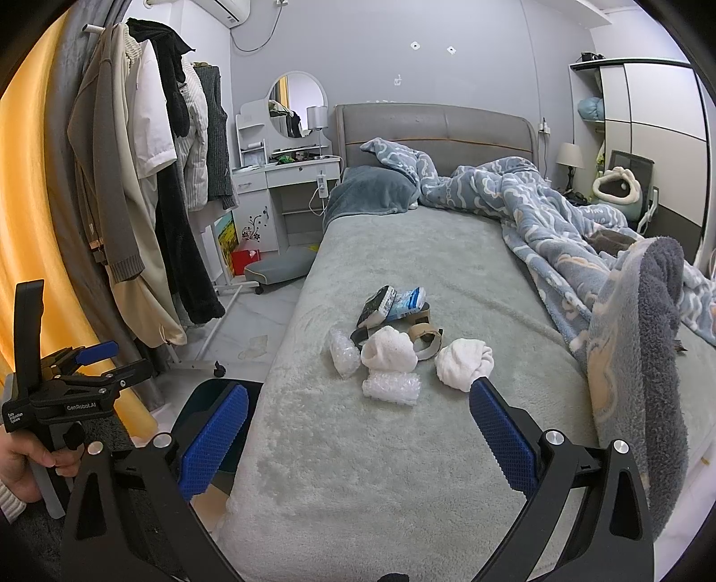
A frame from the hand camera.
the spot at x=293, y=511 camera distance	18 cm.
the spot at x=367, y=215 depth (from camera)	107 cm.
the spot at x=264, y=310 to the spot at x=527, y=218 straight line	121 cm.
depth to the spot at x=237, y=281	163 cm.
